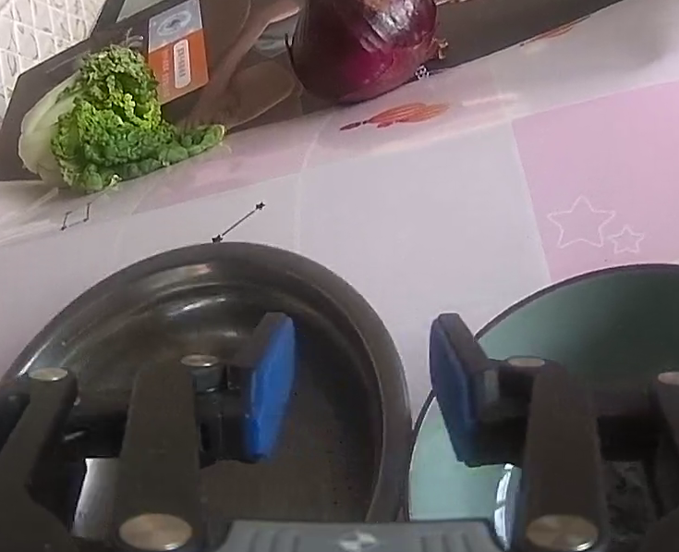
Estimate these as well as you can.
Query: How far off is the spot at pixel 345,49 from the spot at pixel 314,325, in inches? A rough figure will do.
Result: 9 in
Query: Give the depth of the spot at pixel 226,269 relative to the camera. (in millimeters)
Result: 262 mm
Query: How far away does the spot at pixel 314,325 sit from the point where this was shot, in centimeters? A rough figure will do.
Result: 24 cm
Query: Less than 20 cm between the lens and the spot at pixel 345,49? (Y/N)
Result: N
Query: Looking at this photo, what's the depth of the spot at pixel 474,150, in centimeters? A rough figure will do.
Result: 31 cm
